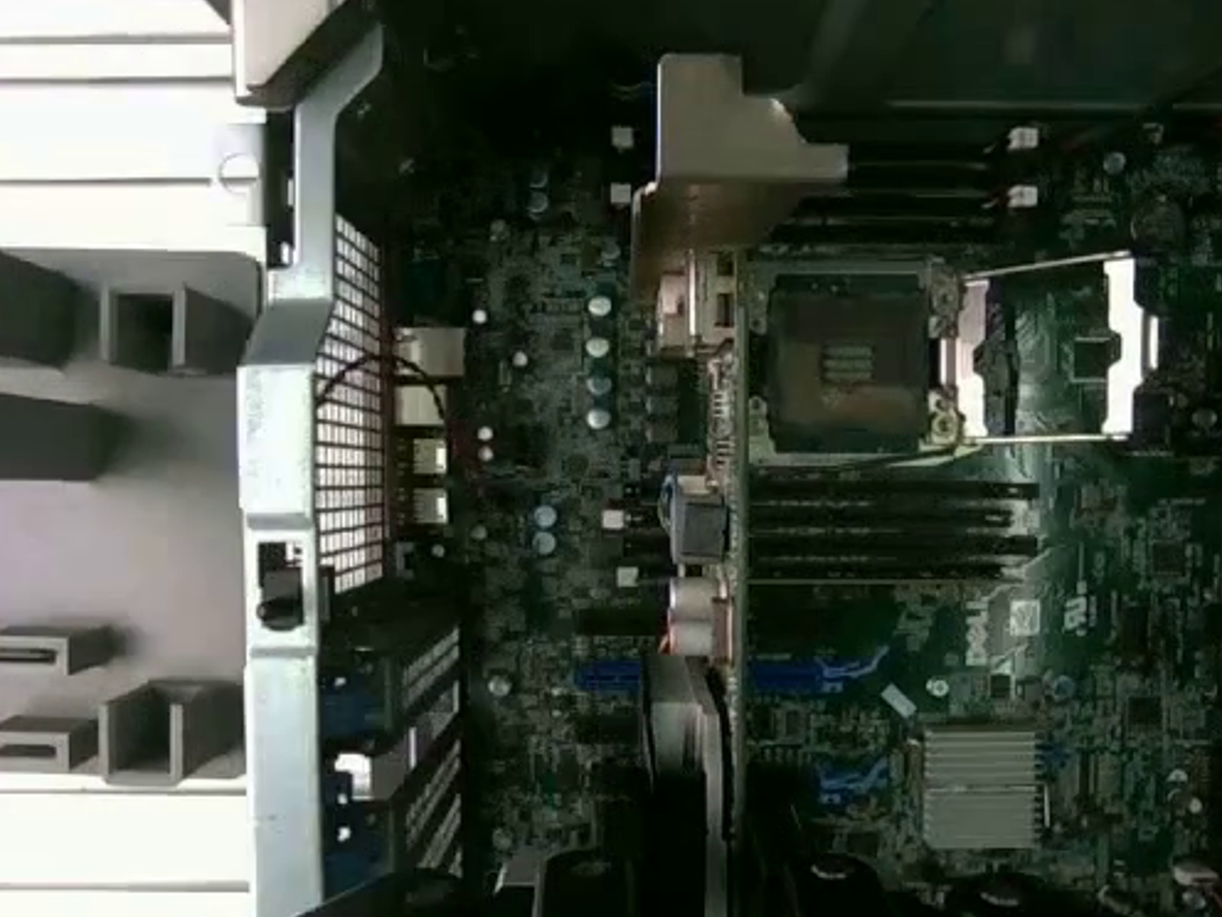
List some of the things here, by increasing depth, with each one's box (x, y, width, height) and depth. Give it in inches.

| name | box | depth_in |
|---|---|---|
| blue plastic part | [323, 850, 64, 50] | 9.7 |
| blue plastic part | [318, 680, 69, 62] | 9.9 |
| blue plastic part | [320, 769, 35, 40] | 10.1 |
| blue plastic part | [574, 661, 69, 34] | 14.1 |
| silver heatsink | [921, 725, 119, 125] | 14.1 |
| blue plastic part | [749, 646, 140, 49] | 14.2 |
| blue plastic part | [818, 757, 71, 49] | 14.3 |

